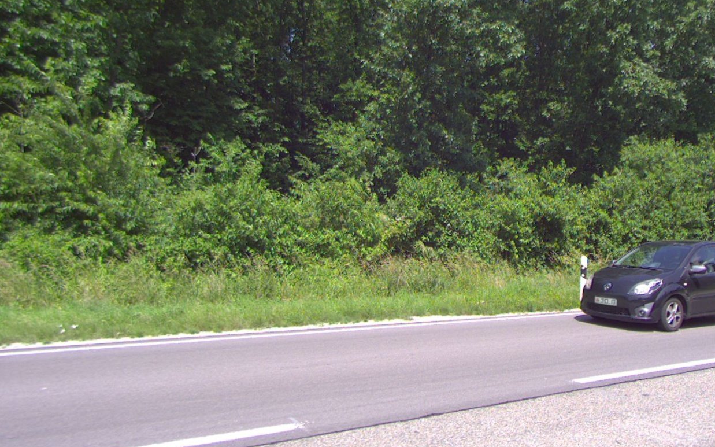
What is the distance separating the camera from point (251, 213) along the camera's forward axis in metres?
13.8

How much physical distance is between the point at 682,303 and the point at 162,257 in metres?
9.32

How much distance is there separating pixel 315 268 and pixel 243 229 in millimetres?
1978

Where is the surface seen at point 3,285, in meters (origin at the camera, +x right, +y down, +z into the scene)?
(-5.67, 0.97, 9.62)

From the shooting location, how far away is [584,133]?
31.2 metres

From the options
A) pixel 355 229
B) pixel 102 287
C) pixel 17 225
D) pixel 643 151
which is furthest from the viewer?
pixel 643 151

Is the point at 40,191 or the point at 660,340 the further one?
the point at 40,191

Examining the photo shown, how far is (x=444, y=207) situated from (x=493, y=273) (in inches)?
110

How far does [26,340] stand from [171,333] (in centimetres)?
169

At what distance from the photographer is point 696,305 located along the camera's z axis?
9212 millimetres

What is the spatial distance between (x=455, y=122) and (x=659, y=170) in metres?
8.56

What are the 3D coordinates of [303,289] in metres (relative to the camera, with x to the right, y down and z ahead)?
(-1.10, 1.30, 11.77)

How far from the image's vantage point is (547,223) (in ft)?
60.4

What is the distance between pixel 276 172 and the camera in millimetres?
32175

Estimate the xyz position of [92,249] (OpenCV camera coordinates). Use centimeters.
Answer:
(-538, 52, 1207)

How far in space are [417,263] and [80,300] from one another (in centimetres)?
673

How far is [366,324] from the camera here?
8.79 m

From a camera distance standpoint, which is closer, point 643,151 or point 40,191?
point 40,191

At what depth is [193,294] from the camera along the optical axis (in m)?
10.5

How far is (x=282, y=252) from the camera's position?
46.4 feet

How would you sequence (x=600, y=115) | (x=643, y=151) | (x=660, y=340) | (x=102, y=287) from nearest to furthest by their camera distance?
(x=660, y=340)
(x=102, y=287)
(x=643, y=151)
(x=600, y=115)

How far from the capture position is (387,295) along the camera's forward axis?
11.0 m

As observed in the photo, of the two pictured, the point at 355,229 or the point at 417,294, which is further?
the point at 355,229
